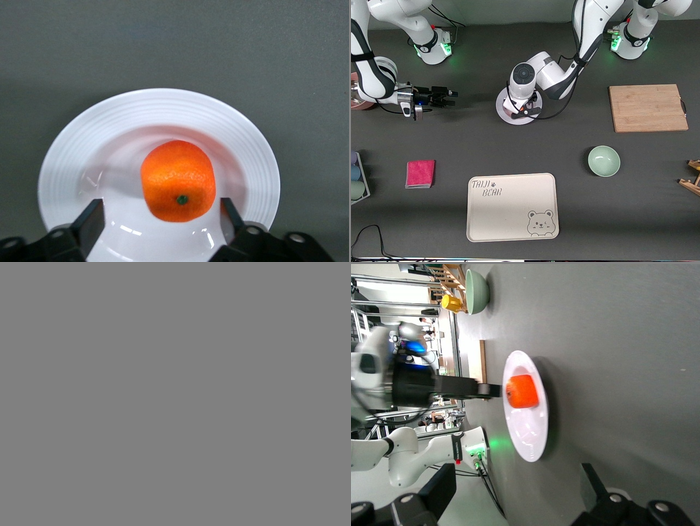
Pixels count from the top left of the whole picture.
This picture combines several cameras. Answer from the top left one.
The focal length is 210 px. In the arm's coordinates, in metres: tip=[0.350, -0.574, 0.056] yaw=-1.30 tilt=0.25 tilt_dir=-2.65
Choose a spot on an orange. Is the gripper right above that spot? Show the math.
Orange: at (178, 180)
Where the gripper would land: (162, 213)
Error right in the image ≈ 0.013 m
Error up in the image ≈ 0.029 m
Image right, in the arm's axes = (cos(yaw), sin(yaw)) = (cos(-1.30), sin(-1.30)) = (0.267, -0.964)
Image up, in the arm's axes = (-sin(yaw), cos(yaw)) = (0.964, 0.267)
Move = error right · image right + error up · image up = 0.013 · (0.267, -0.964) + 0.029 · (0.964, 0.267) = (0.031, -0.005) m
Target = tip + move = (0.350, -0.574) + (0.031, -0.005) = (0.381, -0.579) m
Distance to move = √(0.031² + (-0.005)²) = 0.031 m
Lined up (within 0.02 m)? 0.031 ≥ 0.02, so no
